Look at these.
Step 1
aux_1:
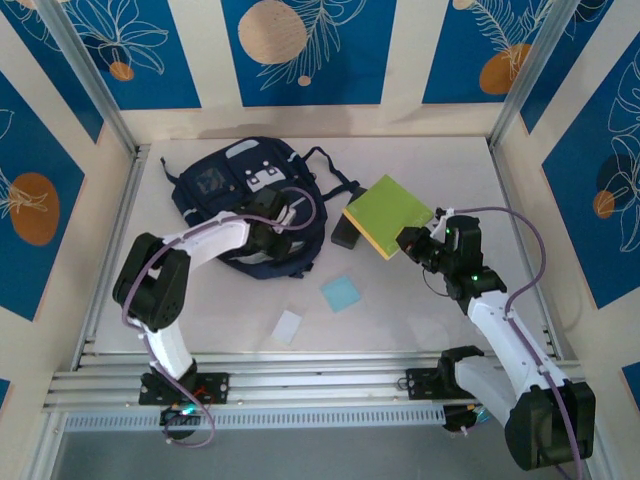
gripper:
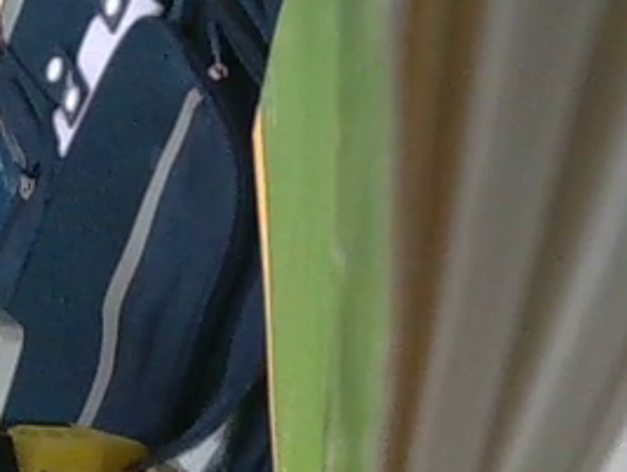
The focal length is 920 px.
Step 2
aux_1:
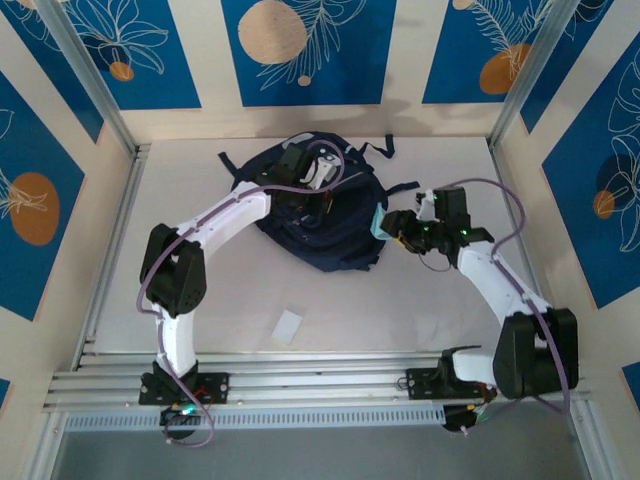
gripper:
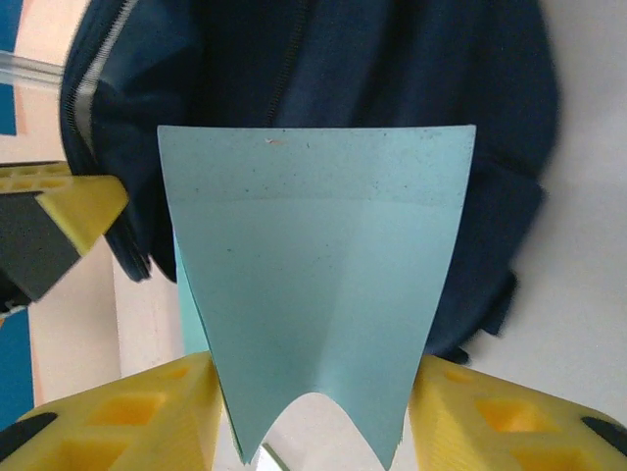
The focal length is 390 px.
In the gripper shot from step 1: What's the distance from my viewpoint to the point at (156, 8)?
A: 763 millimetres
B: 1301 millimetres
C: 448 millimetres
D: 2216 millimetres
C
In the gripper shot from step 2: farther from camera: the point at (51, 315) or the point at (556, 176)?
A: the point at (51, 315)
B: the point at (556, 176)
A
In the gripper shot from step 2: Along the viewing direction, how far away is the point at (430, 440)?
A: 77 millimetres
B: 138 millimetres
A
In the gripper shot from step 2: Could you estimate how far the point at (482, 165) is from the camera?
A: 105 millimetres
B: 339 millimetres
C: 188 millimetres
C
